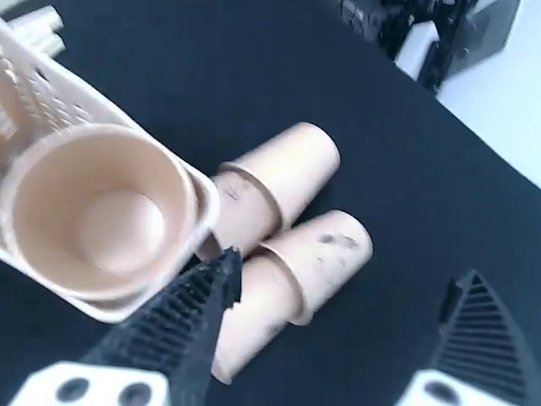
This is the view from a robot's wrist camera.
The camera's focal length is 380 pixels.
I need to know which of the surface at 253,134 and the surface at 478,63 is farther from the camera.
the surface at 478,63
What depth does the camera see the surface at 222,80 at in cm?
34.2 cm
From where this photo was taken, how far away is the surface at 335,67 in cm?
38.6 cm
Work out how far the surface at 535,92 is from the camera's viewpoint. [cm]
67.6 cm
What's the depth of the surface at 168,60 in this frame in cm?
32.7 cm
